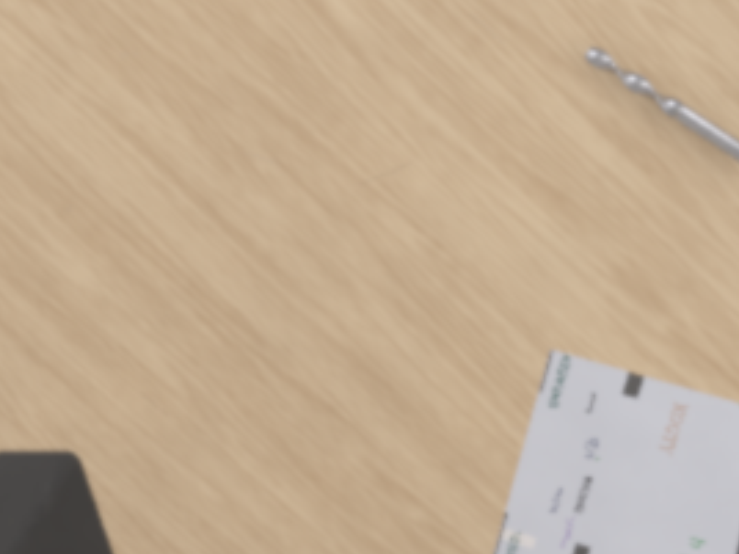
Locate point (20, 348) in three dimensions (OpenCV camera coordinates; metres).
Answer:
(-0.169, 0.035, 0.438)

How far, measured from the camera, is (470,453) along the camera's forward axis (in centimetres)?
38.0

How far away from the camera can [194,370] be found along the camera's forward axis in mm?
412

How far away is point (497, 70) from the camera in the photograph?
0.335 meters

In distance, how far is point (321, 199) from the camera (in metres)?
0.372

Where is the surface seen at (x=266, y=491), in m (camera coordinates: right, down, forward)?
(-0.049, 0.104, 0.417)

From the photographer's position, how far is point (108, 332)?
1.381 ft

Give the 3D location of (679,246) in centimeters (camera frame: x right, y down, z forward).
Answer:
(12.7, -1.2, 32.9)

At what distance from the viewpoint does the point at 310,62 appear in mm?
359

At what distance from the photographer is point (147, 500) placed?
0.439m

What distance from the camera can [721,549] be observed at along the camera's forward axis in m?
0.354

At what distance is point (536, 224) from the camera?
345mm
